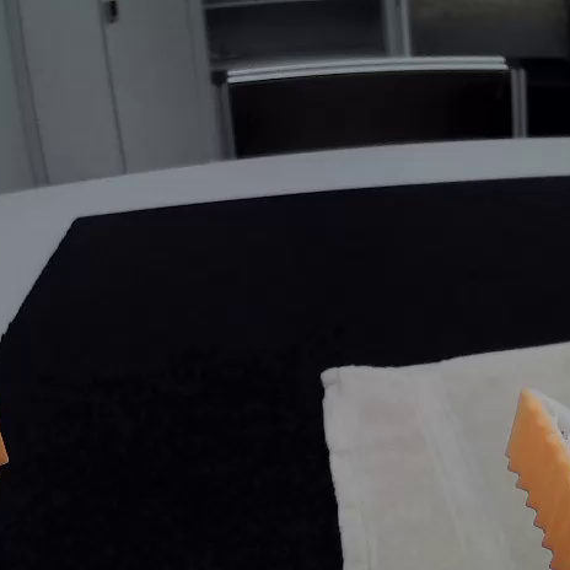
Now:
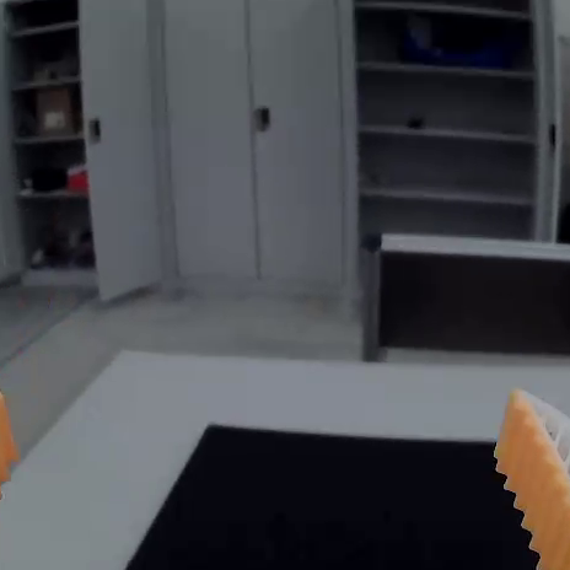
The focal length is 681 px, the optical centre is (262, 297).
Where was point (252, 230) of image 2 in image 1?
[113, 120]
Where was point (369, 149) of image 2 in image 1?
[218, 28]
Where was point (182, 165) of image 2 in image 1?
[39, 72]
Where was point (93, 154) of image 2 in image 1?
out of view
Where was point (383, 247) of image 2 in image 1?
[230, 80]
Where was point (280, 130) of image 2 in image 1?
[129, 20]
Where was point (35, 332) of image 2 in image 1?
out of view
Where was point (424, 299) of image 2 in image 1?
[277, 121]
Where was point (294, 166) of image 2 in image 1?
[145, 53]
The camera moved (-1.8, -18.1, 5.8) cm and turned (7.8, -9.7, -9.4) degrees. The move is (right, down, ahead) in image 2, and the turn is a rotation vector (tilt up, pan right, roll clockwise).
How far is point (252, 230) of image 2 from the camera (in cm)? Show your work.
In image 1: (113, 120)
Lens distortion: too large to triangulate
Depth ≈ 356.0 cm
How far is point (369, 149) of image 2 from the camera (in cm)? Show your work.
In image 1: (218, 28)
Lens distortion: too large to triangulate
Depth ≈ 360.4 cm
